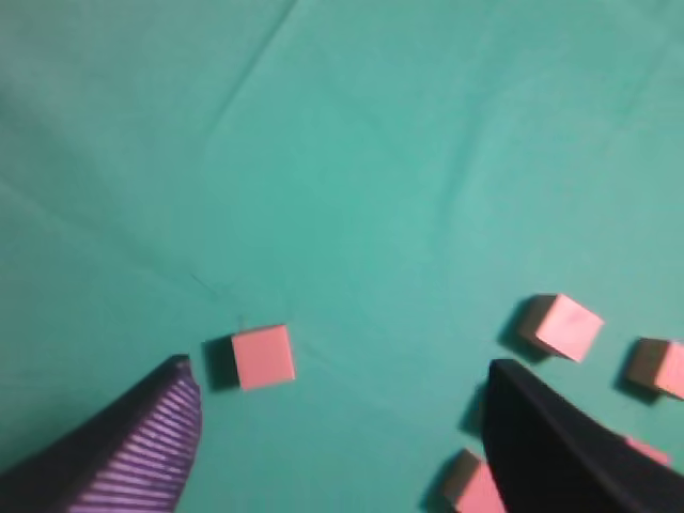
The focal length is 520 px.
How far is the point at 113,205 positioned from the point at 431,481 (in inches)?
9.90

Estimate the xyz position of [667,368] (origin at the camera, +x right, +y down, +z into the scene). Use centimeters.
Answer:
(19.6, 7.9, 32.0)

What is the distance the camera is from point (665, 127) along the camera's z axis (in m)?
0.358

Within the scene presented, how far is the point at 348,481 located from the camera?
315 millimetres

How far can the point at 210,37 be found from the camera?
1.090 ft

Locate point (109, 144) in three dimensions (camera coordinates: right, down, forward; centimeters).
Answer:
(-14.1, -5.6, 31.8)

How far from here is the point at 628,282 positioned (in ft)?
1.123

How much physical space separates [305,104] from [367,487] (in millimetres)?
239

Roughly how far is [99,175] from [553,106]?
29.1 centimetres

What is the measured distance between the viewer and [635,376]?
1.088ft

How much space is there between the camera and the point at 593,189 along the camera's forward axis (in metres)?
0.350

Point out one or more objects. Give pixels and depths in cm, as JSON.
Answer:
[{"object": "small square cube", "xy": [264, 356], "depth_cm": 28.4}]

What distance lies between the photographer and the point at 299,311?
0.325 meters

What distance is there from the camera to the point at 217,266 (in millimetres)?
320

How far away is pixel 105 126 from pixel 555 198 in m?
0.287
